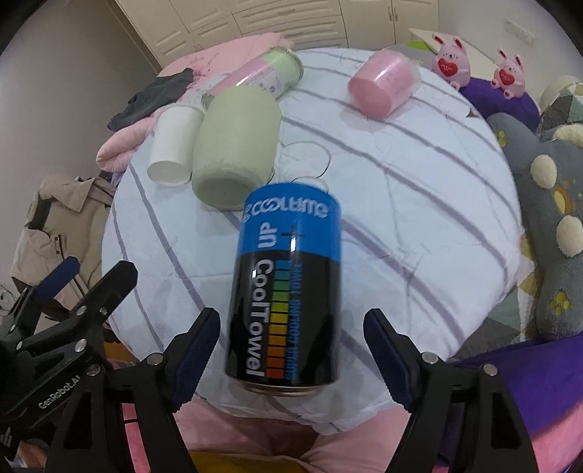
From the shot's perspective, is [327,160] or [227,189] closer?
[227,189]

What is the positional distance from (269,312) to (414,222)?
0.13 m

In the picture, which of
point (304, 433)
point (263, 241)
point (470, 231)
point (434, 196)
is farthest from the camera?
point (304, 433)

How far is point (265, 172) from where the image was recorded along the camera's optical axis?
180 mm

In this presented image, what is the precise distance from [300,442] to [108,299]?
13.46 inches

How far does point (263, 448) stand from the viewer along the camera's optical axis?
232 millimetres

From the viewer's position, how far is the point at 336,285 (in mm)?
117

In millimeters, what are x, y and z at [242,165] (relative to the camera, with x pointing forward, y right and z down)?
(162, -35, -52)

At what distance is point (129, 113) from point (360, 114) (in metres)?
1.13

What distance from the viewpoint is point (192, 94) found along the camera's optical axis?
14.98 inches

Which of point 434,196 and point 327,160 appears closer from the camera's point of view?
point 434,196

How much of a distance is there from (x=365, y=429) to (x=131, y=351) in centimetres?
27.2

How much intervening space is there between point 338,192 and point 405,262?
0.255ft

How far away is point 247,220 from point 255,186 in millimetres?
52

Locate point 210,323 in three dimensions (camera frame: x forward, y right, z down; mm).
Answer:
(97, -37, 39)

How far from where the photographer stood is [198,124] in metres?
0.24

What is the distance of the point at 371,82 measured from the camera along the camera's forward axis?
0.18m

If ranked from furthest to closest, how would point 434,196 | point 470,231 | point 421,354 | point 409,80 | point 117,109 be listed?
point 117,109
point 409,80
point 434,196
point 470,231
point 421,354

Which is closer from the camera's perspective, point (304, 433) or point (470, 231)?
point (470, 231)

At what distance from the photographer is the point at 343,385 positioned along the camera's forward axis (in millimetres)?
124

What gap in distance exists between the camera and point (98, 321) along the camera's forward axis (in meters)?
0.08

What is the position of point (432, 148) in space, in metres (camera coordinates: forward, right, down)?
(0.183, 0.133, -0.086)

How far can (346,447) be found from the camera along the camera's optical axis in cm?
18.6
